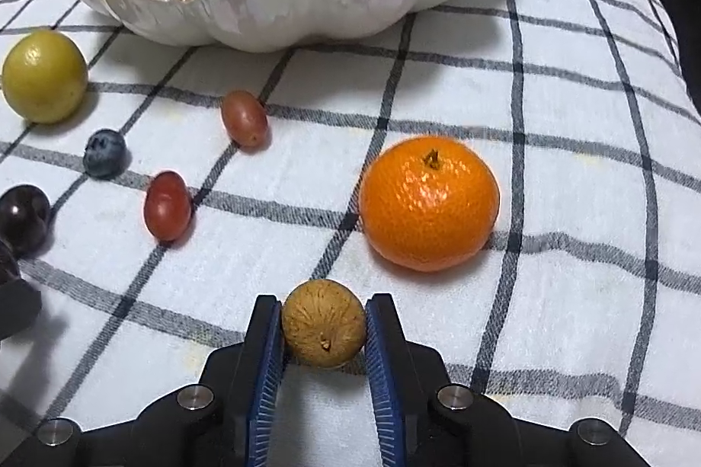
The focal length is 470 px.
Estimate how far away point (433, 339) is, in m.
0.141
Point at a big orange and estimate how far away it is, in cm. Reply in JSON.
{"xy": [429, 202], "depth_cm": 13.8}
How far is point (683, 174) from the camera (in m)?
0.167
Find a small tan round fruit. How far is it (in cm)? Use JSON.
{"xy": [322, 322], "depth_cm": 10.5}
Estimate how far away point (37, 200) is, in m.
0.167
